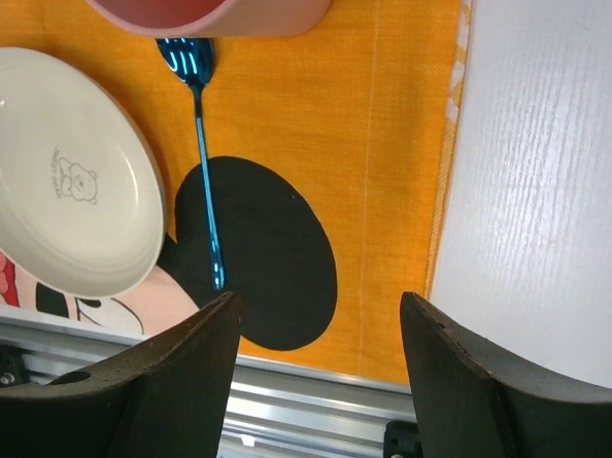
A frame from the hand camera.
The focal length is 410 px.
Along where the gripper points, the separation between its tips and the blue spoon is 0.173 meters.
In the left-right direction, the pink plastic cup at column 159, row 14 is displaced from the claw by 0.061 meters to the left.
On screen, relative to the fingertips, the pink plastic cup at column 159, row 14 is higher.
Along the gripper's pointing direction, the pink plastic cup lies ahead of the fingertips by 0.085 meters.
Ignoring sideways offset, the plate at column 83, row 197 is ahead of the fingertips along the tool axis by 0.164 meters.
